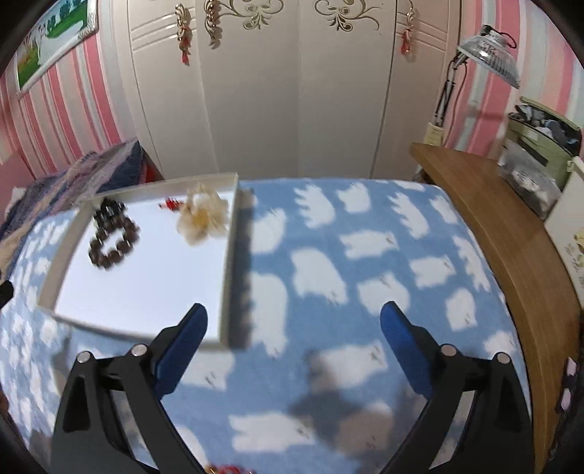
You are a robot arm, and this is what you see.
(1) Could you tell me how far apart point (x=322, y=424) and point (x=262, y=50) really are? Measure in inches. Just the number.
Solution: 41.0
(2) Which sits closer to the camera, point (x=262, y=50) or point (x=268, y=105), in this frame?
Solution: point (x=262, y=50)
(3) Distance from point (x=267, y=420) to point (x=418, y=85)? Measure in inches. Just the number.
Solution: 48.3
(4) Calculate the distance from point (x=268, y=105) to point (x=268, y=387). Measure in inches. Just the number.
Solution: 38.4
(5) Point (x=418, y=85) is it farther from camera than point (x=322, y=424)? True or false?
Solution: true
(6) What's the depth of point (x=268, y=387) in this frame? Measure in inches. Just the number.
Solution: 6.8
(7) distance from camera to point (x=195, y=356)? Measure in inches. Just the number.
Solution: 7.4
